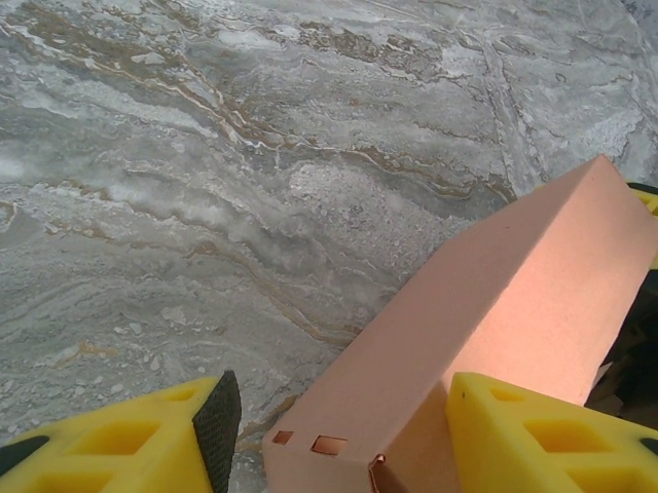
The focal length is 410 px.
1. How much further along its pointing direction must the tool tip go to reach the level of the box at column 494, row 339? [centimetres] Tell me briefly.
1.7 cm more.
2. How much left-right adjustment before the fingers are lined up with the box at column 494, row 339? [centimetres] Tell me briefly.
My estimate is 4.1 cm right.
